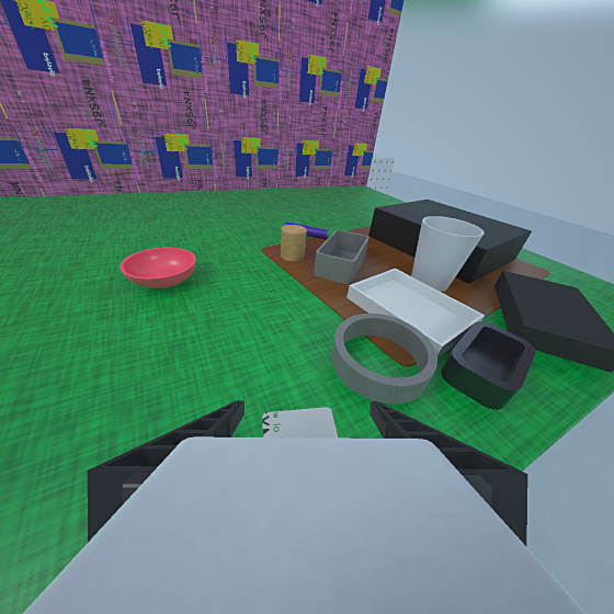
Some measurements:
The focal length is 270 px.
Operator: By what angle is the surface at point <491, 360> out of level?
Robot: 0°
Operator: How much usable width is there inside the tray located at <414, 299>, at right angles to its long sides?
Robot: 85mm
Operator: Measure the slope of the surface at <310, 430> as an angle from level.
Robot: 0°
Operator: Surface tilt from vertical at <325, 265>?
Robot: 0°
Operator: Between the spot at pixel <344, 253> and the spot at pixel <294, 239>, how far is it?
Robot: 97mm
